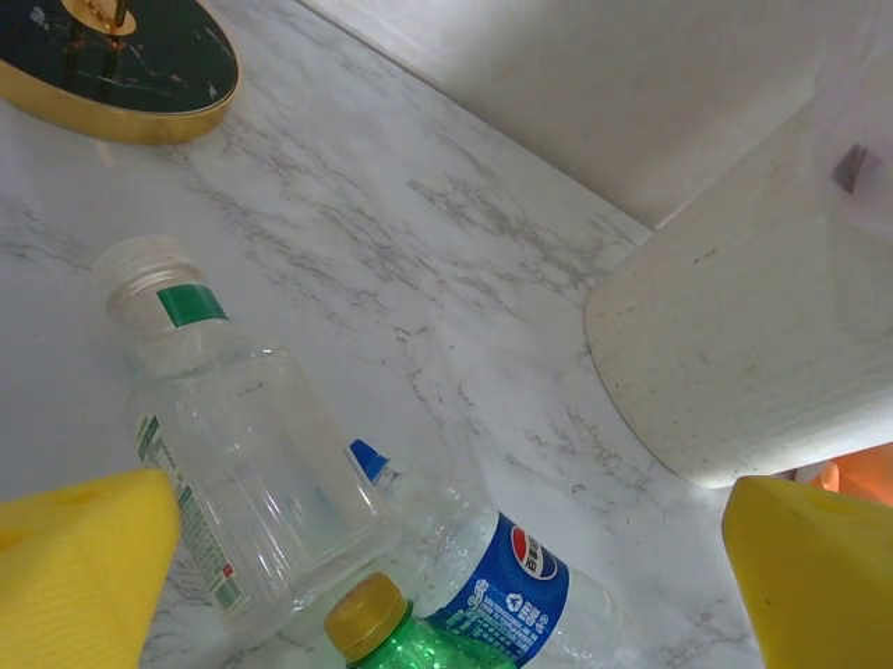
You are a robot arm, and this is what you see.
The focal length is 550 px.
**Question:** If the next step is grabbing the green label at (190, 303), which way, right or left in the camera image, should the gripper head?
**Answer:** left

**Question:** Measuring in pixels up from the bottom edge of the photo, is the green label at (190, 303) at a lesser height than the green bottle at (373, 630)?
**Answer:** no

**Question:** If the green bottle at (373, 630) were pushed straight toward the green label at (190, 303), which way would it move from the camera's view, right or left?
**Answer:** left

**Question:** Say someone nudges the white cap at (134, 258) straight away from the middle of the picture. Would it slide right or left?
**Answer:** left

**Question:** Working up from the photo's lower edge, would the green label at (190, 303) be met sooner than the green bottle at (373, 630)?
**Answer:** no

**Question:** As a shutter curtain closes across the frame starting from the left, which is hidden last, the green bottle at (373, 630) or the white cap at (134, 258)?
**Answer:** the green bottle

